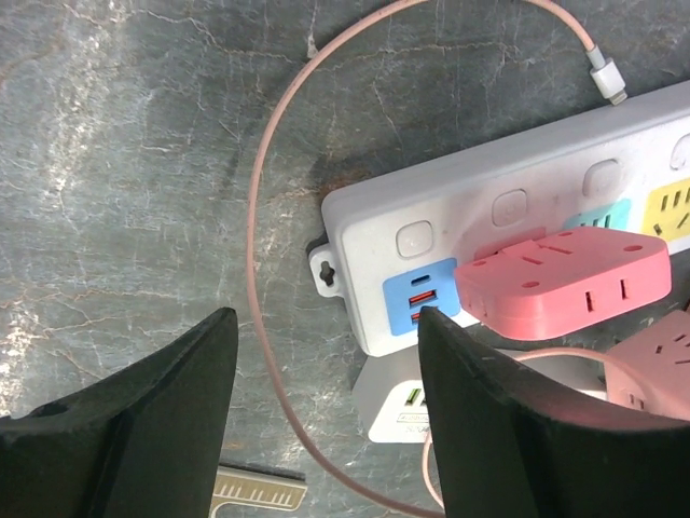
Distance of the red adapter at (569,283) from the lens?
That's 14.8 centimetres.
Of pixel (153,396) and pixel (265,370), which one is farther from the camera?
Pixel (265,370) lies farther out.
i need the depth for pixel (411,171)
Roughly 19.3 centimetres from the viewpoint.
